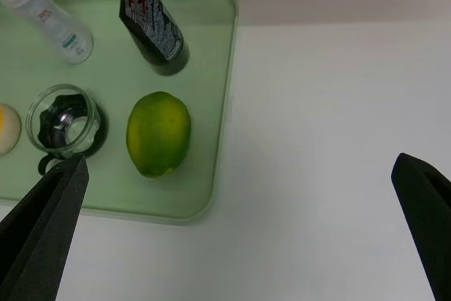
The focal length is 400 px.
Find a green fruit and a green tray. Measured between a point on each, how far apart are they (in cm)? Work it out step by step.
Green fruit: pixel (159, 121), depth ≈ 36.4 cm
Green tray: pixel (7, 65), depth ≈ 50.0 cm
Gap across the image ≈ 22.8 cm
Depth gap = 50.0 − 36.4 = 13.6 cm
Total distance = √(gap across the image² + depth gap²) = √(22.8² + 13.6²) = 26.5 cm
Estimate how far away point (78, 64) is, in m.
0.476
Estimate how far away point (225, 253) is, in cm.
38.5
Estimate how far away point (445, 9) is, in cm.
39.3
